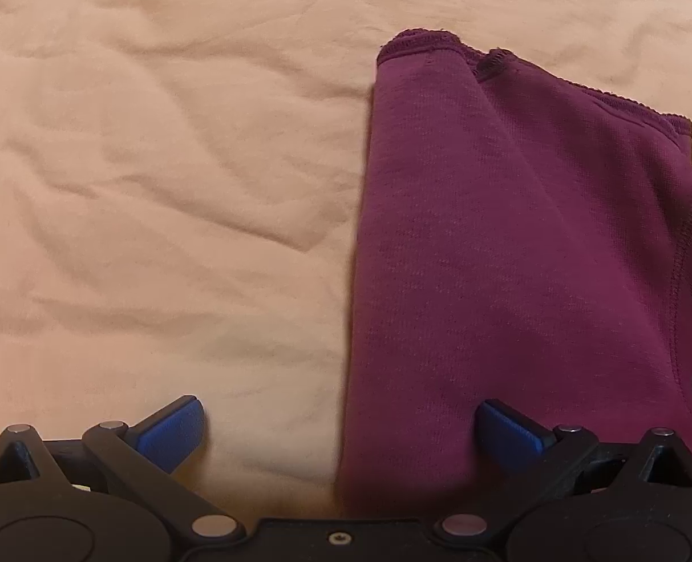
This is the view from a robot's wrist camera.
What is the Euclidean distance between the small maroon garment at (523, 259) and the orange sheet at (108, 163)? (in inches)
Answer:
7.2 inches
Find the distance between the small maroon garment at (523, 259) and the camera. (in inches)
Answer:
6.0 inches
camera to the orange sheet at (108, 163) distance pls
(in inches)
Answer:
6.9 inches
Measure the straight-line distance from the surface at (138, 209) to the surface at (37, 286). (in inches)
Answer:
2.4 inches
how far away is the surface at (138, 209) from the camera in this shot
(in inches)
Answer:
6.8 inches
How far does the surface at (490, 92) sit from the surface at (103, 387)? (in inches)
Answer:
8.2 inches
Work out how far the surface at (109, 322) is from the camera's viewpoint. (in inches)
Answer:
6.4 inches
